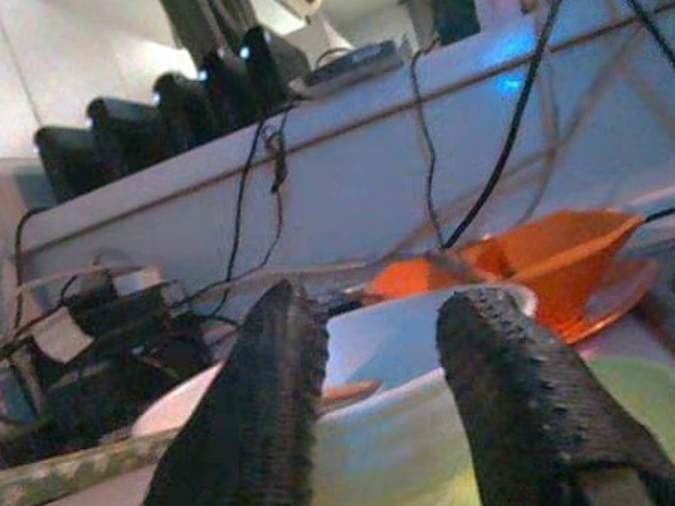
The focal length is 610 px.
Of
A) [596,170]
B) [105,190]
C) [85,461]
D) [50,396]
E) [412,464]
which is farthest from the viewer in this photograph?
[105,190]

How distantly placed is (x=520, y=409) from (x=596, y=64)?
56.7 centimetres

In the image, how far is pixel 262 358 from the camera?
0.256 ft

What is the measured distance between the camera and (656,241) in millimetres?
515

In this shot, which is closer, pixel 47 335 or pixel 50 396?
pixel 50 396

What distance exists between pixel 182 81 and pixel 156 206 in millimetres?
165

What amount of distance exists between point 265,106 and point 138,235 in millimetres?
212

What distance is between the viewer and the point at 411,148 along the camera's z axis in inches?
23.86

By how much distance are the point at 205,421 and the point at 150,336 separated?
0.563m

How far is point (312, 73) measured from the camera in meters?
0.586

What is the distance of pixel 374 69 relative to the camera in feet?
1.902

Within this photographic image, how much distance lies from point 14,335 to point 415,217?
0.436m

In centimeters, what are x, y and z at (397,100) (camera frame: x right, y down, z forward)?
(6.0, -14.8, 59.2)

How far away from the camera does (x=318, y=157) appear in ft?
2.071

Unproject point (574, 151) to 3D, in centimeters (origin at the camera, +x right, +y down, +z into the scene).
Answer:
(22.6, -9.6, 57.2)

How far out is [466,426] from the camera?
84mm

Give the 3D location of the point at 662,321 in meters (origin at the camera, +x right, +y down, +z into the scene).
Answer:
(0.188, 0.040, 0.342)

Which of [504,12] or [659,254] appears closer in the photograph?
[659,254]

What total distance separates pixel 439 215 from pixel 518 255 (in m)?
0.154

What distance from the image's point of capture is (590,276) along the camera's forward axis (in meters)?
0.370

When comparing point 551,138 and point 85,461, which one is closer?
point 85,461

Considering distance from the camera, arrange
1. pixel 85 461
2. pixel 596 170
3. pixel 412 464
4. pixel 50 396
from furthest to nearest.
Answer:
pixel 596 170, pixel 50 396, pixel 412 464, pixel 85 461

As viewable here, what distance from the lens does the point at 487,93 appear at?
0.579 meters
